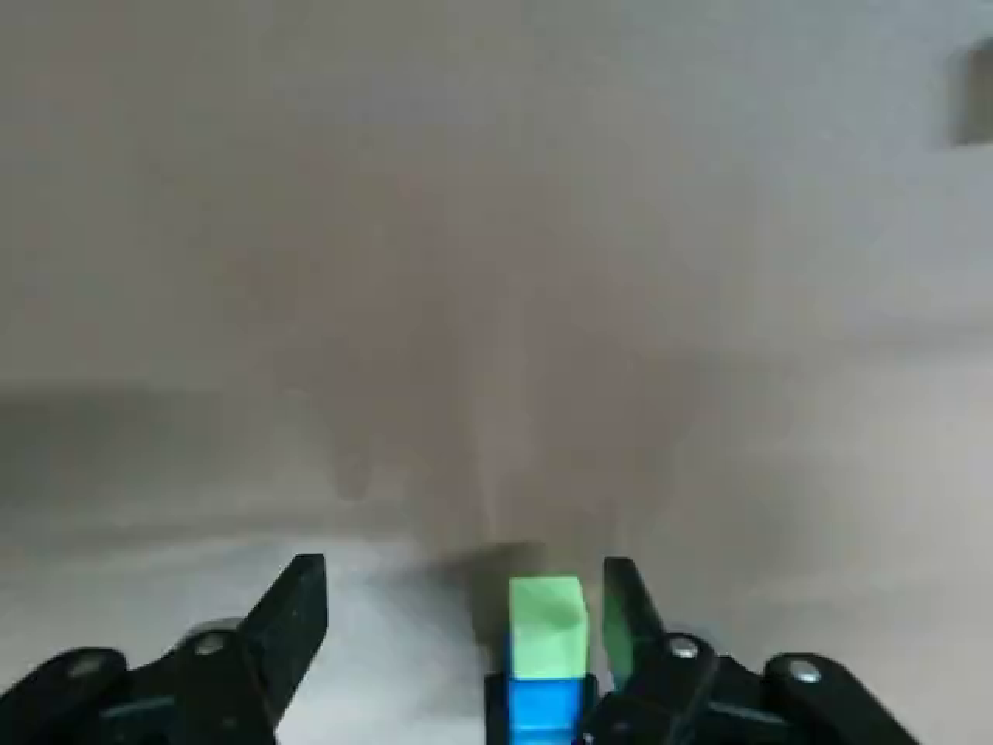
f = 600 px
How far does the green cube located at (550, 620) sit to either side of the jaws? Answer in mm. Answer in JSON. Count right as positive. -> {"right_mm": 21}
